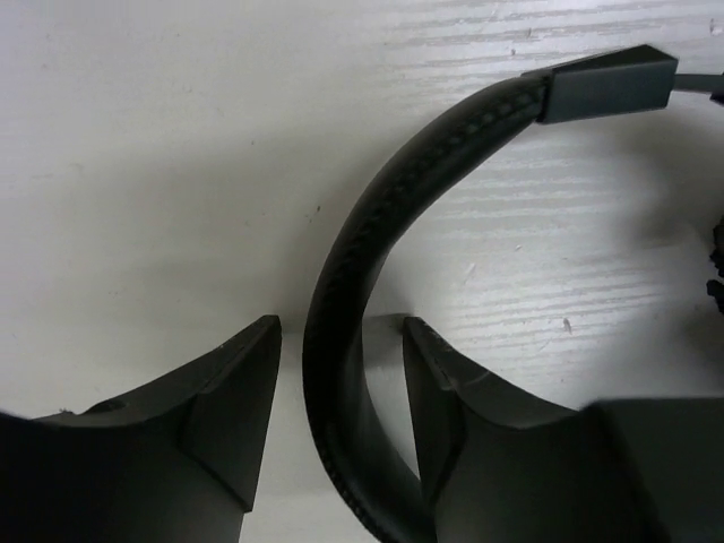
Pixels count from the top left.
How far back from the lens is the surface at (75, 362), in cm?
About 16.3 centimetres.
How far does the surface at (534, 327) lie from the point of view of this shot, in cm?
About 15.3 centimetres.
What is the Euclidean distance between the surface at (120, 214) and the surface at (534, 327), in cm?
About 14.4 centimetres.
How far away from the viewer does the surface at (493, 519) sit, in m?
About 0.063 metres.
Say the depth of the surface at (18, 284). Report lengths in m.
About 0.153 metres.
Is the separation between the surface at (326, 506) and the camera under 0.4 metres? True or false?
True.
